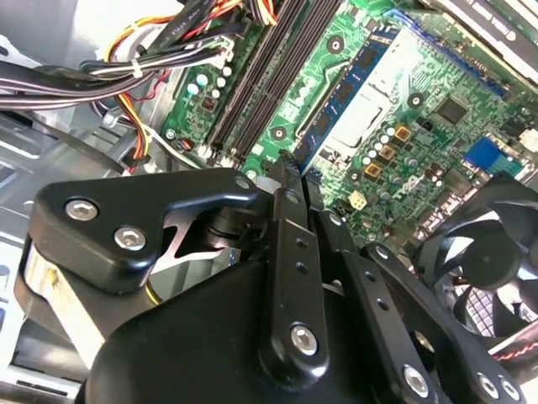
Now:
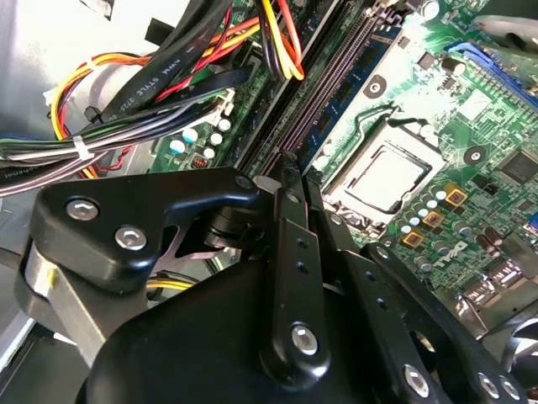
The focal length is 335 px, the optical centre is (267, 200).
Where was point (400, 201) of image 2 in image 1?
[360, 137]
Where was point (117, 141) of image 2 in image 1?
[158, 65]
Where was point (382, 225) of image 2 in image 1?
[349, 158]
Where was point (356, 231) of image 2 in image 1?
[328, 164]
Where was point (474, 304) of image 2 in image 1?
[427, 232]
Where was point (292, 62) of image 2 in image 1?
[267, 11]
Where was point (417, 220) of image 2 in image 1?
[374, 152]
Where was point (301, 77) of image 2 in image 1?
[275, 23]
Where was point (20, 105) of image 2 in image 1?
[76, 62]
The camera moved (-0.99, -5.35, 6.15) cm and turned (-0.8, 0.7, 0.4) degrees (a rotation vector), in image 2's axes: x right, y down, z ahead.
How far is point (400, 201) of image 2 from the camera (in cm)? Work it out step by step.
Same point in image 1: (360, 137)
Lens distortion: small
With the camera's turn undone = (360, 137) rotated by (0.8, -0.7, -0.4) degrees = (355, 132)
Parallax in y = 132 - 201 = -69 px
Pixels from centre = 132 - 200 = -68 px
Depth = (focal length * move down - pixels from centre * move ahead) / parallax = (335 * (-5.35) - (-68) * 6.15) / (-69) = (-1792.25 - (-418.2)) / (-69) = -1374.05 / (-69) = 19.9 cm
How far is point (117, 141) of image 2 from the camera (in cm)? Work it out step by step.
Same point in image 1: (158, 65)
Lens distortion: small
With the camera's turn undone = (158, 65) rotated by (0.8, -0.7, -0.4) degrees = (152, 60)
Parallax in y = 60 - 141 = -81 px
Pixels from centre = 60 - 200 = -140 px
Depth = (focal length * move down - pixels from centre * move ahead) / parallax = (335 * (-5.35) - (-140) * 6.15) / (-81) = (-1792.25 - (-861)) / (-81) = -931.25 / (-81) = 11.5 cm
